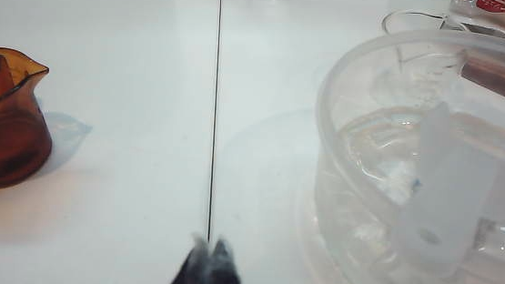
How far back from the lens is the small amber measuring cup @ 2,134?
22.2 cm
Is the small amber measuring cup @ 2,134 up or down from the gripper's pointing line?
down
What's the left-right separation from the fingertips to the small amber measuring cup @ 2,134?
12.6 cm left
